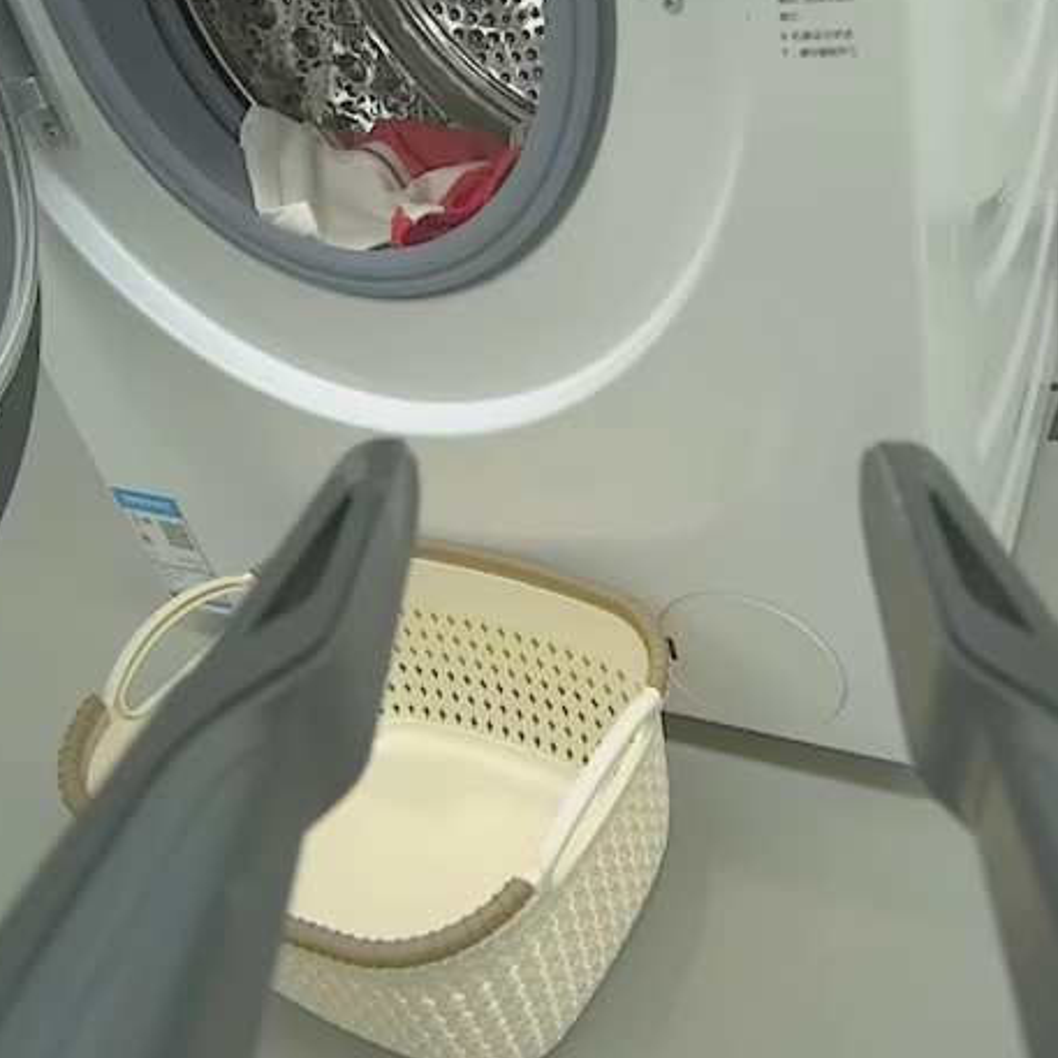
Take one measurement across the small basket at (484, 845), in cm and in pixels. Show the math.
Physical size ~ 25.1 cm
Edge pixels: (403, 1054), (585, 588)
Apparent size = sqrt((585 - 403)**2 + (1054 - 588)**2) = 500 px
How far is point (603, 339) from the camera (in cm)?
57.0
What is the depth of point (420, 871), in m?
0.676
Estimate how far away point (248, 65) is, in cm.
69.4
